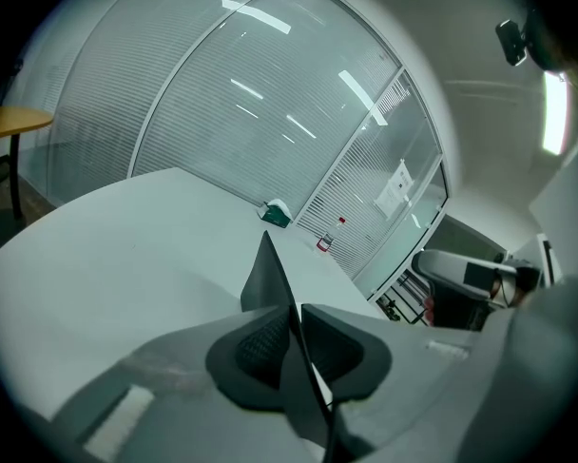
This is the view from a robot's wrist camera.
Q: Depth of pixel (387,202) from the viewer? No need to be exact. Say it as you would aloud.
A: One hundred thirteen centimetres.
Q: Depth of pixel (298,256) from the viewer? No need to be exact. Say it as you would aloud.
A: Fifty-six centimetres.
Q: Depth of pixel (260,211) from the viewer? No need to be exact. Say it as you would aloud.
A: Seventy-two centimetres.
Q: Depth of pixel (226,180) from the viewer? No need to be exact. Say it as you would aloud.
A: Seventy-four centimetres.
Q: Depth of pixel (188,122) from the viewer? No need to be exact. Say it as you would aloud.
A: Fifty-three centimetres.
